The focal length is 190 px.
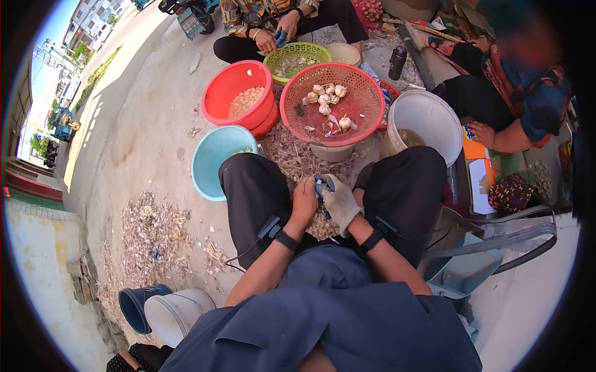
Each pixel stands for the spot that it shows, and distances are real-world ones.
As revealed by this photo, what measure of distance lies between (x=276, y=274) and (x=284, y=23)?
2.795 ft

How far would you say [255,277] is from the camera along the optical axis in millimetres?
359

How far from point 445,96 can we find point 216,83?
1.04 metres

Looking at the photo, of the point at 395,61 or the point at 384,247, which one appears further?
the point at 395,61

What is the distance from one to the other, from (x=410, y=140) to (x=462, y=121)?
0.29 m

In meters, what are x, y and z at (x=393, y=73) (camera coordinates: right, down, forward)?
(0.573, -0.598, 0.887)

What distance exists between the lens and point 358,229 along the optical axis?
1.287 ft

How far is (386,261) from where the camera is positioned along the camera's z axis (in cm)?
33.8

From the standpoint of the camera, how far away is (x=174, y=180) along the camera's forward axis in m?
1.10

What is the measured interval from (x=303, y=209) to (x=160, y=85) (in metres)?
1.96

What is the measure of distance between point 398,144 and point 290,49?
0.73 metres

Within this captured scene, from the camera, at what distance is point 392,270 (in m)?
0.32

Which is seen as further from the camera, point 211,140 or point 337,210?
point 211,140

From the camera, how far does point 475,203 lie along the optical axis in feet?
1.52

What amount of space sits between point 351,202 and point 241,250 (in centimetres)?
30.9

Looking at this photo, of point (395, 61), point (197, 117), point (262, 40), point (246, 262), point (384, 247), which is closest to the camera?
point (384, 247)

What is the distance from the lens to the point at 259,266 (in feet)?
1.24

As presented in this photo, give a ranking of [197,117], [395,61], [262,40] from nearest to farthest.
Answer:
1. [262,40]
2. [395,61]
3. [197,117]

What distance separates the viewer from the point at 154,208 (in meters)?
1.09

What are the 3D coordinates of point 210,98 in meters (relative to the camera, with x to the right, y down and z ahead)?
(-0.408, -0.379, 0.806)

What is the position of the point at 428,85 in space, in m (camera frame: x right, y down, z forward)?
(0.799, -0.546, 0.836)

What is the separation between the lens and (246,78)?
883mm
